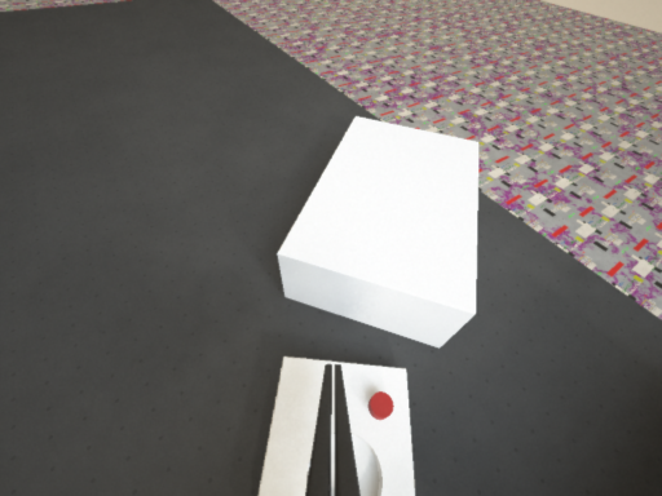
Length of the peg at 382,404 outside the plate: 7 mm
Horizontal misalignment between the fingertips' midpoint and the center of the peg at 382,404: 21 mm
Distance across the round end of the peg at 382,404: 9 mm
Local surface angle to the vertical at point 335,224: 90 deg
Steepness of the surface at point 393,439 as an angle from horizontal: 0 deg
